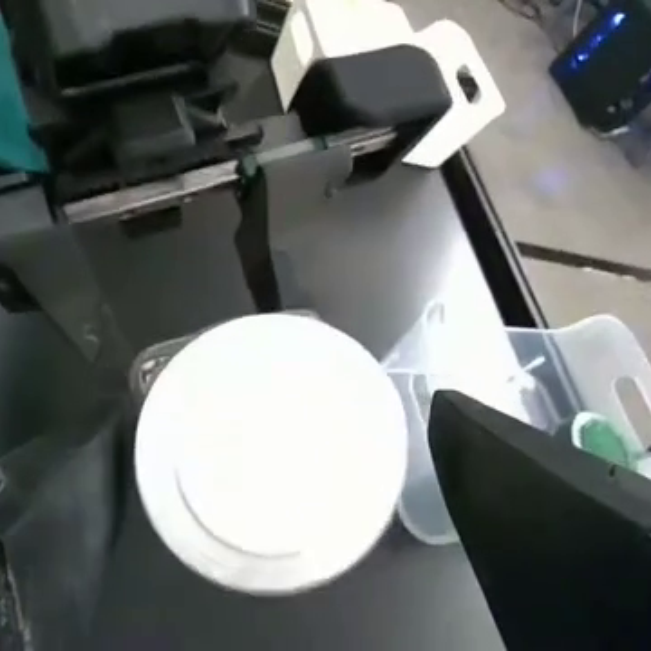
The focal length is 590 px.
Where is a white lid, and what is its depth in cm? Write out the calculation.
Pixel: (270, 449)
Edge pixels: (270, 313), (270, 594)
Span in the image = 594 − 313 = 281 px
True span ≈ 4.3 cm
Depth = focal length × true span / span in the image = 590 × 4.3 / 281 = 9.0 cm
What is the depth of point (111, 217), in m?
0.177
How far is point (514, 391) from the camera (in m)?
0.469
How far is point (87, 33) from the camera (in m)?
0.121
